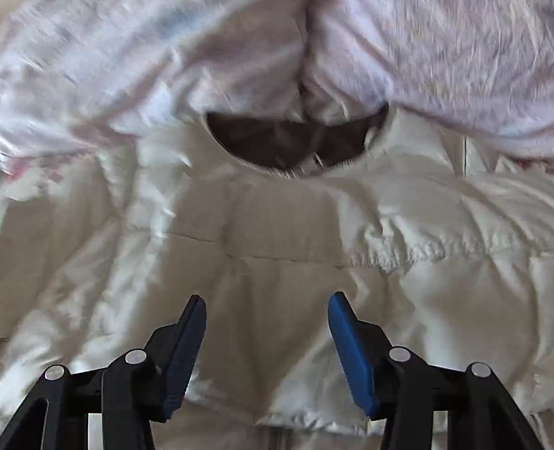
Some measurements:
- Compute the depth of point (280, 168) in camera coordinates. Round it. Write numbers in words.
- Twenty-seven centimetres
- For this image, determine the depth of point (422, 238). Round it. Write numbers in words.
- Twenty-one centimetres
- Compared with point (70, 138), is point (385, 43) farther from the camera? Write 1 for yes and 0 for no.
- 0
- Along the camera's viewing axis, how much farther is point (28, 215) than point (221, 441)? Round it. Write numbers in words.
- Eleven centimetres
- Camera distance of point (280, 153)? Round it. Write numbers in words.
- Twenty-seven centimetres
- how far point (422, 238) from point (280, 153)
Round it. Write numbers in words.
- Fifteen centimetres
